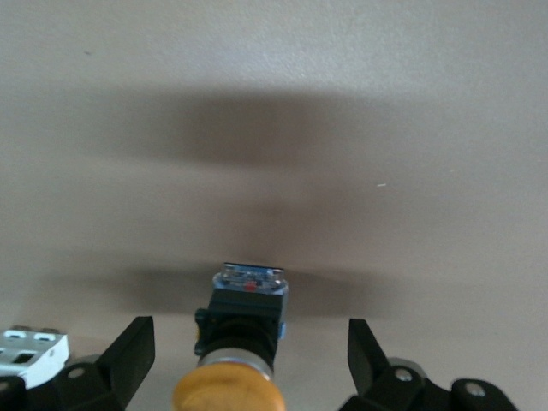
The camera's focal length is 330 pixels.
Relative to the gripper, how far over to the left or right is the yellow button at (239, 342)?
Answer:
Left: 0.003 m
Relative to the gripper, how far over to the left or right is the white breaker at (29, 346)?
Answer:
Left: 0.125 m
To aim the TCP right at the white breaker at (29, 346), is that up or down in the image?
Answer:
Down
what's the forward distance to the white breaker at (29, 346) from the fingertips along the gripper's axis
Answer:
Roughly 0.016 m
